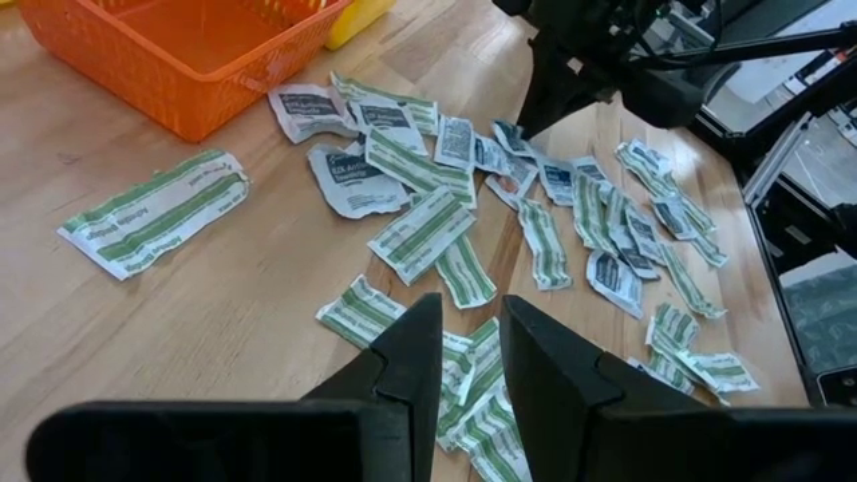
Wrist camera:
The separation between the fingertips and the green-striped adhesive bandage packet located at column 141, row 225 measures 17.0 cm.
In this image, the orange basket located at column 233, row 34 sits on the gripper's left.
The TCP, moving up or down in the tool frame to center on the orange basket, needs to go 9.0 cm up.
